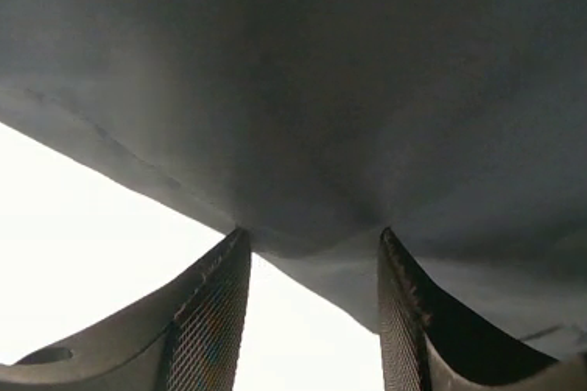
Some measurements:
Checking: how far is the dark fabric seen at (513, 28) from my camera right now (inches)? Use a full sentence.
Relative to the camera, the dark fabric seen at (513, 28) sits at a depth of 3.9 inches.
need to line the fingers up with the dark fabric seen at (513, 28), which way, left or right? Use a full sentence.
To reach the dark fabric seen at (513, 28), the hand has to go right.
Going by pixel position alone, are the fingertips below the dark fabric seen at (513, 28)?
Yes.
